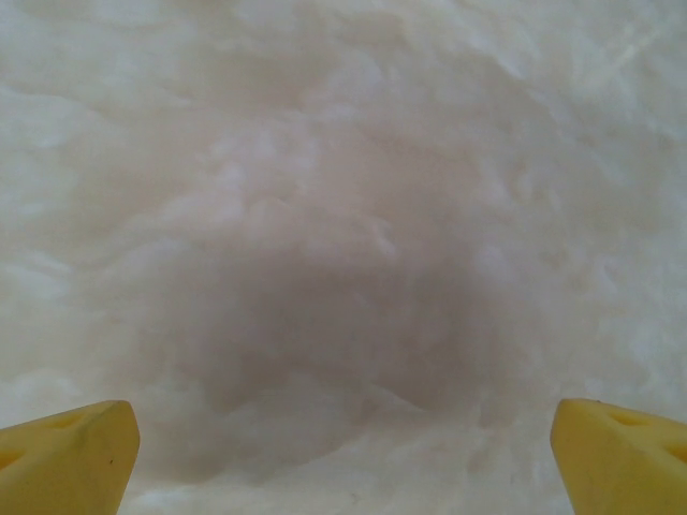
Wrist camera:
The distance between the lens and the spot at pixel [67, 52] is 0.17 meters.
The depth of the spot at pixel [288, 327] is 0.16 meters.
The spot at pixel [237, 392] sits deeper in the scene than the spot at pixel [639, 470], by 0.08 meters.
The distance from the camera to the spot at pixel [233, 288] comes out to 0.16 meters.
